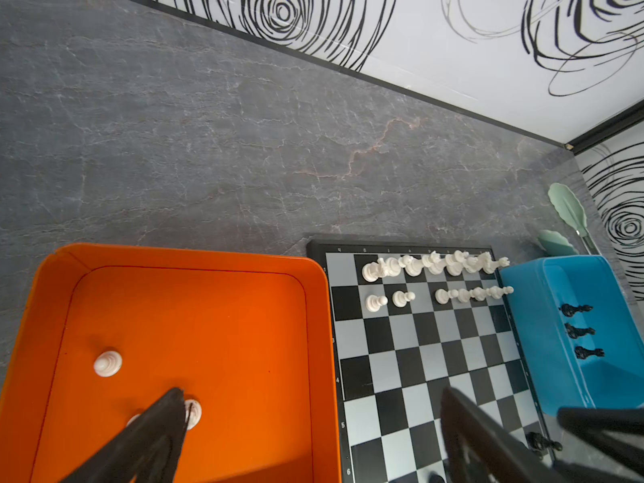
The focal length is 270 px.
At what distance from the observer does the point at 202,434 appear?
7.75 inches

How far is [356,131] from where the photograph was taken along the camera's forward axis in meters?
0.378

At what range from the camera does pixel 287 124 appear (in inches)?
13.03

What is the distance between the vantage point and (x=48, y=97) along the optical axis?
0.231 metres

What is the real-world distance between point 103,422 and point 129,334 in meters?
0.054

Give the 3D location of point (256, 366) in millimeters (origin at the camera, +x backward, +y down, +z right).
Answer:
(-226, 100, -56)

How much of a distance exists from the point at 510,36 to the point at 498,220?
0.892 feet

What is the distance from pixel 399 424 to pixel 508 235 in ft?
1.133

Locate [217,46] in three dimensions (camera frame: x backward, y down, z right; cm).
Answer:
(-32.6, -21.9, -12.6)

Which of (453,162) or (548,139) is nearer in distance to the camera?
(453,162)

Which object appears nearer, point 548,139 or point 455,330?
point 455,330

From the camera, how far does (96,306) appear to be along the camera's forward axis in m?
0.195

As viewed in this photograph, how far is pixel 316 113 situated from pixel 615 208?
0.738 metres

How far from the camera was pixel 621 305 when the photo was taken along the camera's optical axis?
0.411 m

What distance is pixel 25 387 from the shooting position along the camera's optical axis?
0.468ft

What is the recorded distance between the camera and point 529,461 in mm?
62

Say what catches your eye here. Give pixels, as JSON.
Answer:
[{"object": "orange tray", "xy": [182, 254]}]

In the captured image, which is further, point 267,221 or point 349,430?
point 267,221
